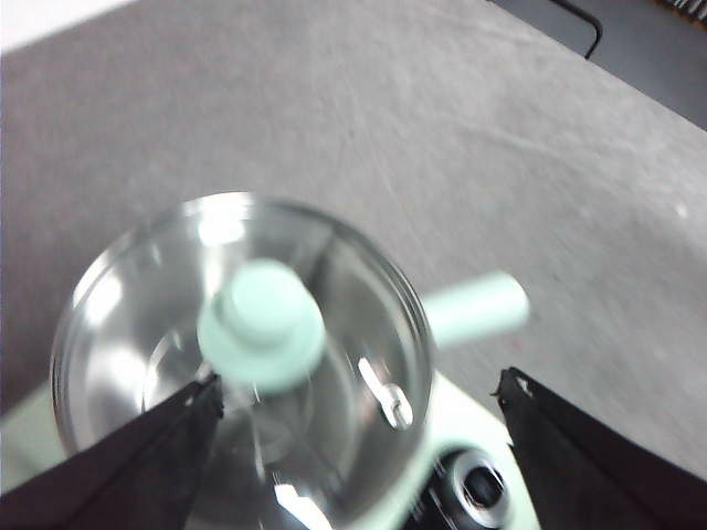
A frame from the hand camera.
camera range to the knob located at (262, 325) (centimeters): 18.2
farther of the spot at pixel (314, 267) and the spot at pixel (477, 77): spot at pixel (477, 77)
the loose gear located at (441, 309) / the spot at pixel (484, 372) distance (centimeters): not in view
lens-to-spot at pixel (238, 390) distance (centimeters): 19.7
